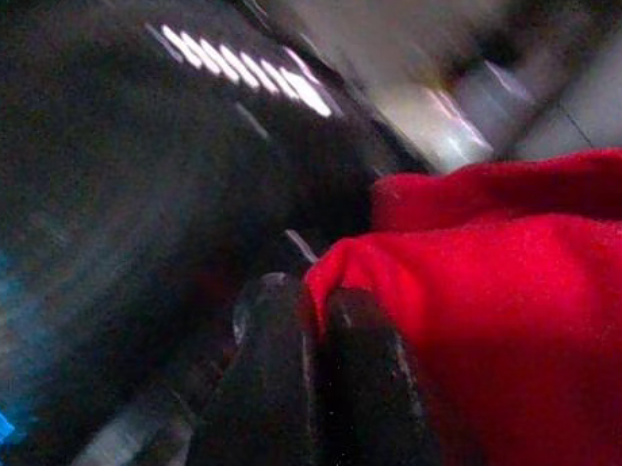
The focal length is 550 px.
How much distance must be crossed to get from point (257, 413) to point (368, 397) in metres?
0.014

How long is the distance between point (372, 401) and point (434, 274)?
0.038 metres

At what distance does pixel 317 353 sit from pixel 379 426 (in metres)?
0.016

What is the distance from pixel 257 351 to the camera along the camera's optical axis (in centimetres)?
7.2

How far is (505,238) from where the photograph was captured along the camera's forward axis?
0.101 meters

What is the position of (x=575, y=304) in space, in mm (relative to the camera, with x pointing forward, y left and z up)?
(89, -41, -11)

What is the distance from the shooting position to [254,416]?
63 millimetres

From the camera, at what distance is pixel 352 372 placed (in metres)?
0.072

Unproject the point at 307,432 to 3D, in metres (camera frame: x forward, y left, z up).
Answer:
(0.060, 0.000, -0.022)

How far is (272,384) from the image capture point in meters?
0.066

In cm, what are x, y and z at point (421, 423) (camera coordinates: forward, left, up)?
(6.4, -1.3, -2.2)

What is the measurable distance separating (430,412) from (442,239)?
4.5 cm

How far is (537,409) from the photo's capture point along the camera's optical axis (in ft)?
0.275

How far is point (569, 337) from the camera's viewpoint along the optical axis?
8.6 cm

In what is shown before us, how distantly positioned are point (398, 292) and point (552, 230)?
0.029 meters

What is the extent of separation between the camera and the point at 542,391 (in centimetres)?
8.5

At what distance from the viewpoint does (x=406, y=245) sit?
4.14 inches
